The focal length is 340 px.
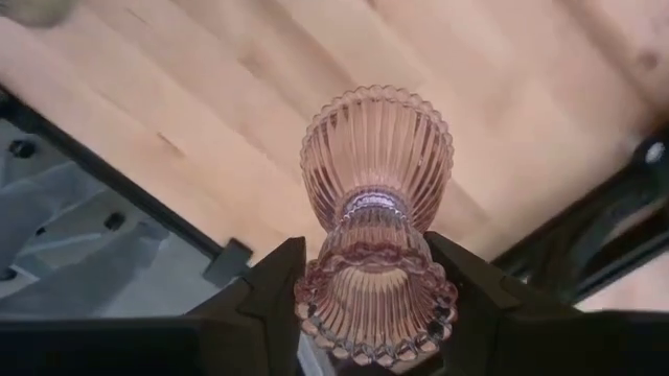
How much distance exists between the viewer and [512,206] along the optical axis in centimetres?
28.5

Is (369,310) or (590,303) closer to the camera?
(369,310)

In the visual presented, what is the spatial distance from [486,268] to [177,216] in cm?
31.2

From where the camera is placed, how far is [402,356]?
0.084m

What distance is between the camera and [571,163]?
0.266m

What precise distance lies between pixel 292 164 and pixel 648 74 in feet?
0.888

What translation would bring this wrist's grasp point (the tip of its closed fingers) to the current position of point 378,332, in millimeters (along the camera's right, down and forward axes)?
(2, 19, -20)

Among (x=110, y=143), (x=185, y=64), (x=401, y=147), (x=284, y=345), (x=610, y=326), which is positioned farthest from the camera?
(x=110, y=143)

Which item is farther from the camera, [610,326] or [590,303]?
[590,303]

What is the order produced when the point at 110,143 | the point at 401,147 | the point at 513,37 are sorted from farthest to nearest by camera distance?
the point at 110,143, the point at 513,37, the point at 401,147

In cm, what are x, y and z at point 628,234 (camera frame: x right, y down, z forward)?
(25.0, 3.8, 28.1)

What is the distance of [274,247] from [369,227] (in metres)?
0.259

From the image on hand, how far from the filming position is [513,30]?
23.1 centimetres

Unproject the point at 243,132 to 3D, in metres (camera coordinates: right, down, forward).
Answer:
(-0.074, -0.048, 0.284)

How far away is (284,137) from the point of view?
282 mm

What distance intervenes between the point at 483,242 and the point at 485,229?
0.049ft

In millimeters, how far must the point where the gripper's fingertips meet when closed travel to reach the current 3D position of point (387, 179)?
26

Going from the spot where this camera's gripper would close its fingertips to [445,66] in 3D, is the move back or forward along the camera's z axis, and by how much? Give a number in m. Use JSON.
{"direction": "forward", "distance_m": 0.135}

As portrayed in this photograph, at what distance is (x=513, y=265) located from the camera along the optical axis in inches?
12.05

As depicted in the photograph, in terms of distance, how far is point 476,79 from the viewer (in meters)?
0.246

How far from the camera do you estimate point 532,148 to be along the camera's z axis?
0.264 metres

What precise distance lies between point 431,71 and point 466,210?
4.83 inches

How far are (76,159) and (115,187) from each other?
0.041m

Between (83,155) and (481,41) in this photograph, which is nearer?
(481,41)

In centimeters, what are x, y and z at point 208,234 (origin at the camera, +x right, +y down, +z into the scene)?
(-12.1, 4.4, 33.6)

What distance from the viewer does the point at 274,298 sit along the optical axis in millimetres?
67

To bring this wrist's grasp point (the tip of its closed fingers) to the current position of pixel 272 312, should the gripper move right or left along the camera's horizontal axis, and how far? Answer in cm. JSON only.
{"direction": "left", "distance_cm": 2.2}
